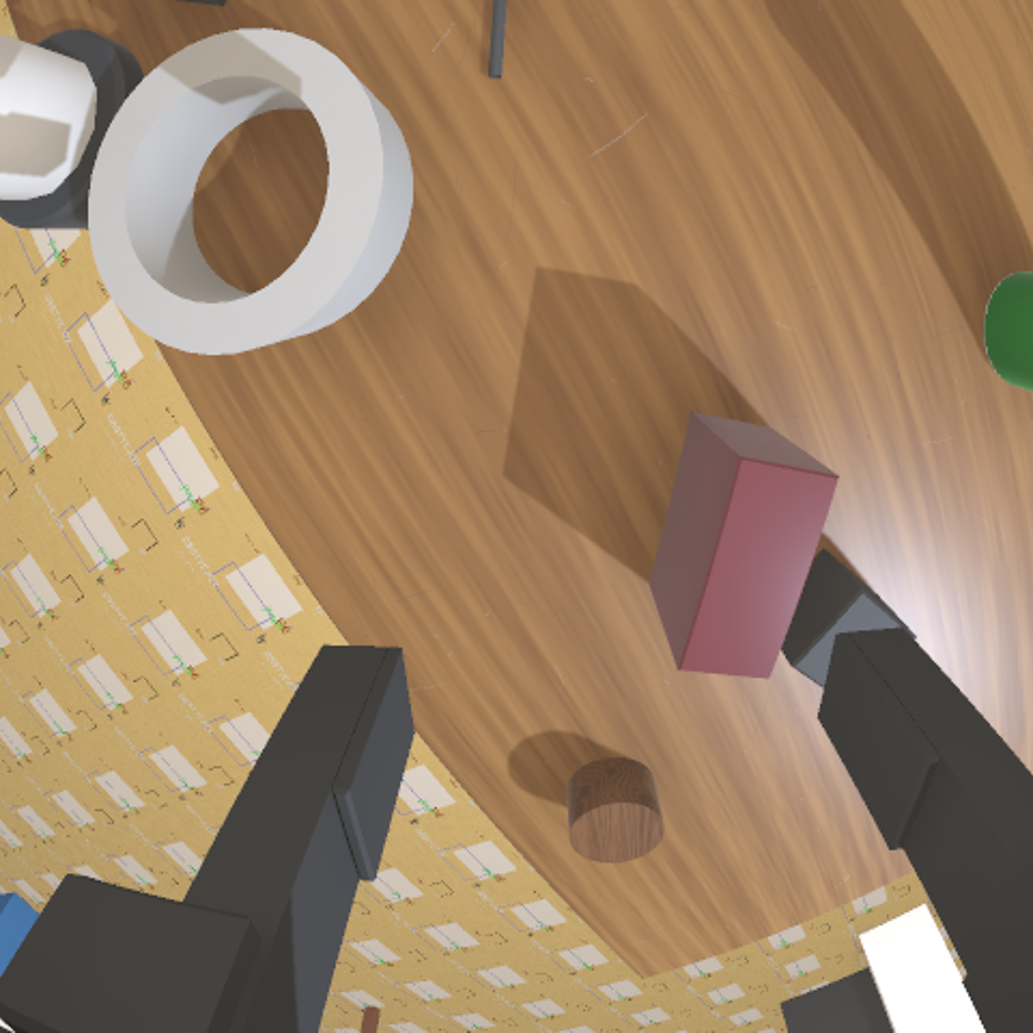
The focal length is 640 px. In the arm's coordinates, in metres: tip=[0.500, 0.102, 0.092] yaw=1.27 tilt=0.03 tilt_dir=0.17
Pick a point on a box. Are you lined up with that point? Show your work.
Box: pixel (737, 545)
Spot straight below the gripper: (570, 426)
Offset right in the image ≈ 0.049 m
Offset up in the image ≈ -0.023 m
Image right, in the arm's axes = (cos(yaw), sin(yaw)) = (cos(1.27), sin(1.27)) = (0.296, 0.955)
Image up, in the arm's axes = (-sin(yaw), cos(yaw)) = (-0.955, 0.296)
Move = offset right · image right + offset up · image up = 0.049 · (0.296, 0.955) + (-0.023) · (-0.955, 0.296) = (0.036, 0.040) m
Target = tip + move = (0.500, 0.102) + (0.036, 0.040) = (0.536, 0.142) m
Distance to move = √(0.036² + 0.040²) = 0.054 m
Lined up (within 0.02 m)? 0.054 ≥ 0.02, so no
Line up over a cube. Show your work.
Cube: pixel (831, 614)
Spot straight below the gripper: (570, 426)
Offset right in the image ≈ 0.101 m
Offset up in the image ≈ -0.067 m
Image right, in the arm's axes = (cos(yaw), sin(yaw)) = (cos(1.27), sin(1.27)) = (0.296, 0.955)
Image up, in the arm's axes = (-sin(yaw), cos(yaw)) = (-0.955, 0.296)
Move = offset right · image right + offset up · image up = 0.101 · (0.296, 0.955) + (-0.067) · (-0.955, 0.296) = (0.094, 0.077) m
Target = tip + move = (0.500, 0.102) + (0.094, 0.077) = (0.594, 0.179) m
Distance to move = √(0.094² + 0.077²) = 0.122 m
Lined up before the move (within 0.02 m)? 0.122 ≥ 0.02, so no
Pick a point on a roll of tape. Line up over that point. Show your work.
Roll of tape: pixel (173, 160)
Spot straight below the gripper: (570, 426)
Offset right in the image ≈ -0.142 m
Offset up in the image ≈ 0.115 m
Image right, in the arm's axes = (cos(yaw), sin(yaw)) = (cos(1.27), sin(1.27)) = (0.296, 0.955)
Image up, in the arm's axes = (-sin(yaw), cos(yaw)) = (-0.955, 0.296)
Move = offset right · image right + offset up · image up = -0.142 · (0.296, 0.955) + 0.115 · (-0.955, 0.296) = (-0.152, -0.102) m
Target = tip + move = (0.500, 0.102) + (-0.152, -0.102) = (0.348, 0.000) m
Distance to move = √((-0.152)² + (-0.102)²) = 0.183 m
Lined up before the move (within 0.02 m)? 0.183 ≥ 0.02, so no
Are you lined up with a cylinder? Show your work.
Cylinder: pixel (614, 810)
Spot straight below the gripper: (570, 426)
Offset right in the image ≈ 0.019 m
Offset up in the image ≈ -0.171 m
Image right, in the arm's axes = (cos(yaw), sin(yaw)) = (cos(1.27), sin(1.27)) = (0.296, 0.955)
Image up, in the arm's axes = (-sin(yaw), cos(yaw)) = (-0.955, 0.296)
Move = offset right · image right + offset up · image up = 0.019 · (0.296, 0.955) + (-0.171) · (-0.955, 0.296) = (0.169, -0.032) m
Target = tip + move = (0.500, 0.102) + (0.169, -0.032) = (0.669, 0.070) m
Distance to move = √(0.169² + (-0.032)²) = 0.172 m
Lined up (within 0.02 m)? 0.172 ≥ 0.02, so no
